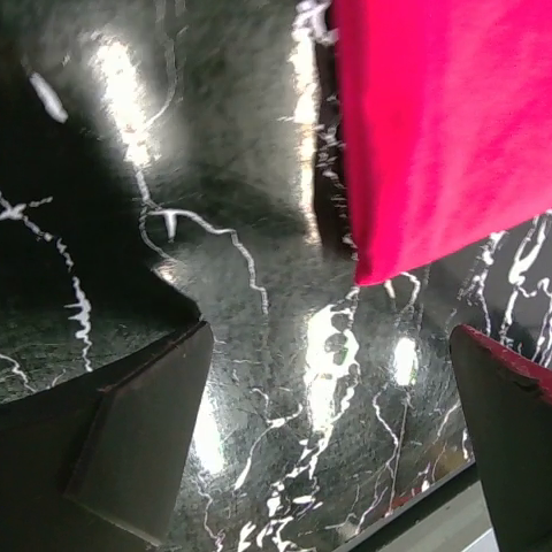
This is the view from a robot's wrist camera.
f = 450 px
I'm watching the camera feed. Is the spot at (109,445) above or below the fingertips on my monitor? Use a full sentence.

The spot at (109,445) appears below the fingertips in the photo.

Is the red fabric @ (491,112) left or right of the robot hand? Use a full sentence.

The red fabric @ (491,112) is positioned to the gripper's right.

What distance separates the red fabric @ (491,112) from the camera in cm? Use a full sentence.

The red fabric @ (491,112) lies at roughly 15.7 cm from the camera.

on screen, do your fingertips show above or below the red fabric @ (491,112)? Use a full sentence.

The fingertips appear below the red fabric @ (491,112) in the photo.

